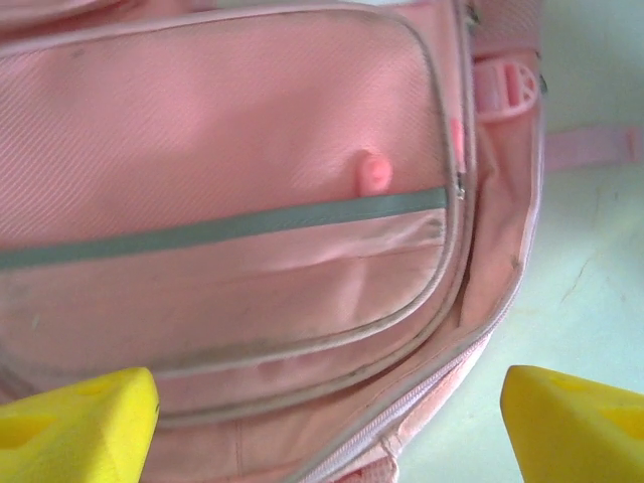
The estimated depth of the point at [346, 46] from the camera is 6.8 inches.
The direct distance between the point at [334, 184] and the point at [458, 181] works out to 2.3 inches.
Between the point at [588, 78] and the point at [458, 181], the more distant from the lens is the point at [588, 78].
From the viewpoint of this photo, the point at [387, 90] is 6.9 inches away.
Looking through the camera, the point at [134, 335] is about 6.4 inches away.
